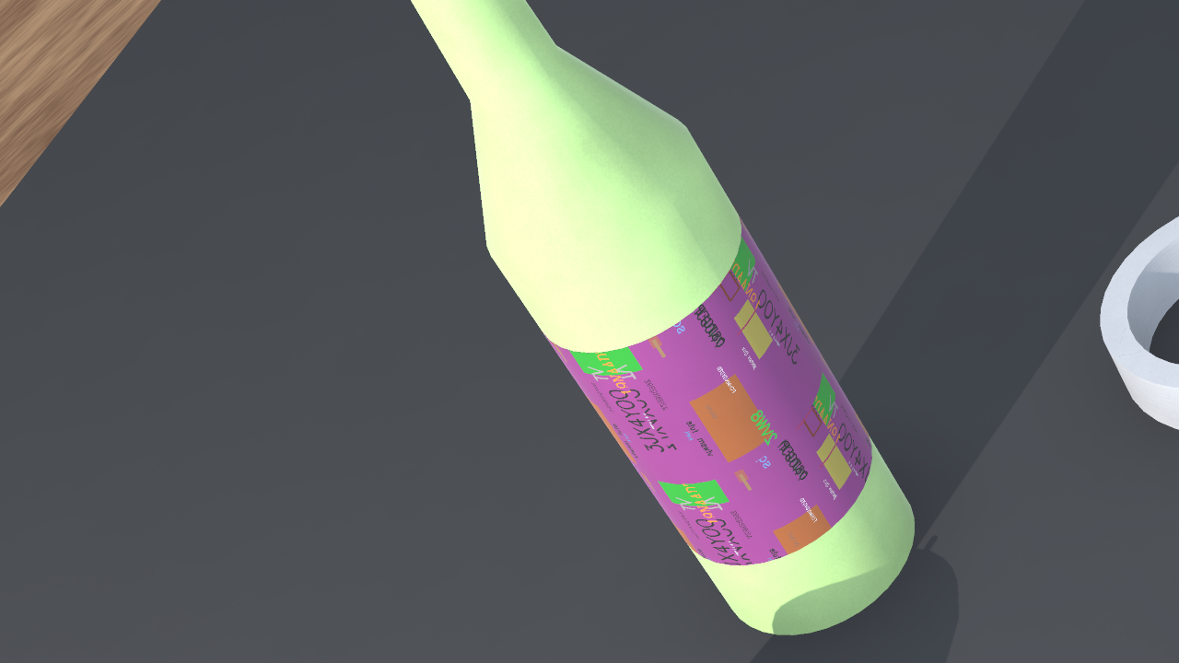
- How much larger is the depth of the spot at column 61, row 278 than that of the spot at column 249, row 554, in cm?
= 25.7
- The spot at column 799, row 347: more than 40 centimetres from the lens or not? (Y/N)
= Y.
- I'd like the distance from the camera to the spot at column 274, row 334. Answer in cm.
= 119.0
